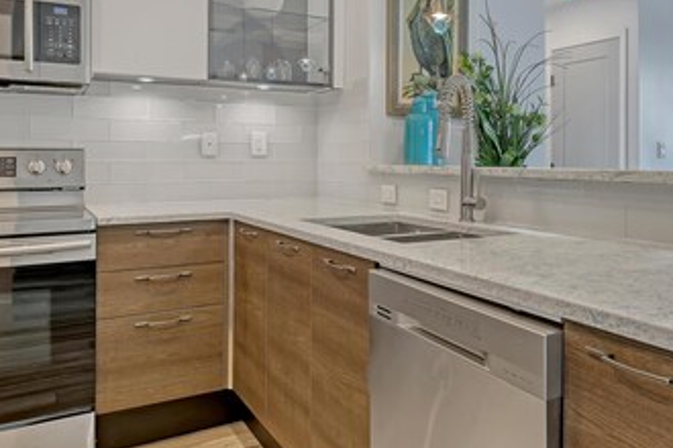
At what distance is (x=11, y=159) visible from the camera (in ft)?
9.00

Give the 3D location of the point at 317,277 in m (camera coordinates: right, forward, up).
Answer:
(-0.04, 1.85, -0.15)

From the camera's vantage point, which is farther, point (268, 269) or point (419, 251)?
point (268, 269)

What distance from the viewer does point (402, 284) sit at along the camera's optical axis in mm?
1380

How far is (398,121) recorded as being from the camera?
287 centimetres

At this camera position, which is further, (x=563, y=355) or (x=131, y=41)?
(x=131, y=41)

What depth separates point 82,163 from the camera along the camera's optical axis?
2.89m

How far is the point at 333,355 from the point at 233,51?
163 cm

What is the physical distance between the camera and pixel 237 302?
2608 millimetres

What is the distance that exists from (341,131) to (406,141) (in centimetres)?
44

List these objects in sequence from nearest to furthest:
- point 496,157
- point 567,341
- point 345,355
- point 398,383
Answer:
1. point 567,341
2. point 398,383
3. point 345,355
4. point 496,157

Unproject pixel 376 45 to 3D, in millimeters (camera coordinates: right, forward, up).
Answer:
(191, 2770, 825)

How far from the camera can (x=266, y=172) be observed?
326 centimetres

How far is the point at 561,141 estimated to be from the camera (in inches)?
184

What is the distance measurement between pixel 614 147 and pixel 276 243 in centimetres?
310

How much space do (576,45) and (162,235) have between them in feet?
11.5

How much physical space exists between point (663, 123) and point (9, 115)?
13.0 ft

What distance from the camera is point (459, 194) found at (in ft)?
6.94

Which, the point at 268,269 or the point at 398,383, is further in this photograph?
the point at 268,269

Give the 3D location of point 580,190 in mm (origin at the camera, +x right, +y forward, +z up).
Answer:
(707, 1688, 96)

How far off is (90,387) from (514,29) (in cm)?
255

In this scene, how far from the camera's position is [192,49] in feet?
9.01

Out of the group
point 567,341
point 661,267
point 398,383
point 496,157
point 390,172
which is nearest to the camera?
point 567,341
